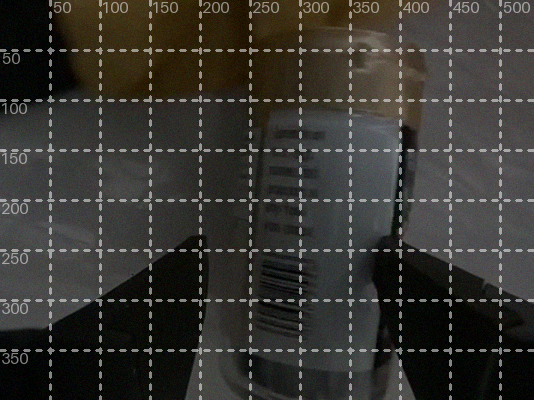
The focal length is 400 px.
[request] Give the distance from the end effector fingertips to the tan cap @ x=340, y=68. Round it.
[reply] 5 centimetres.
